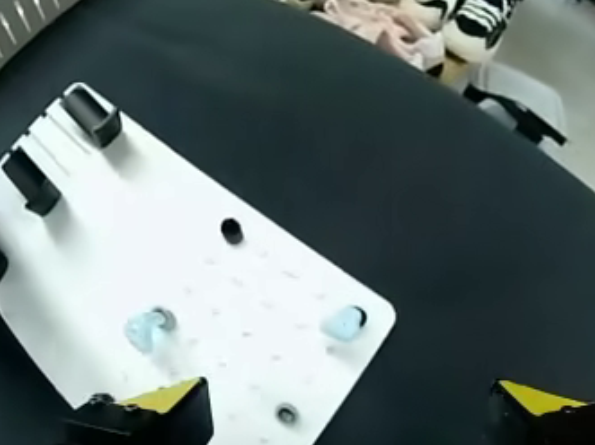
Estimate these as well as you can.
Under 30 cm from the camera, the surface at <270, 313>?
yes
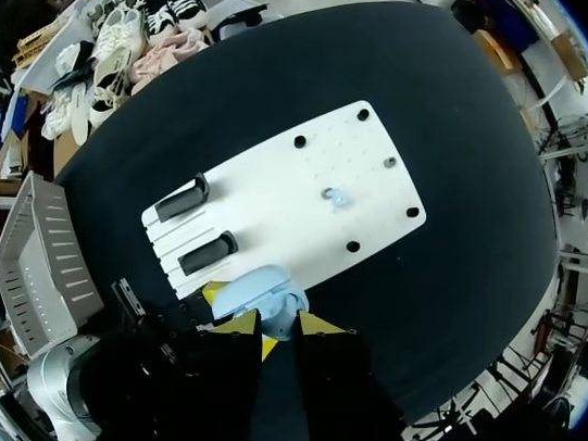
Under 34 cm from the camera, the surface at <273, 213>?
yes
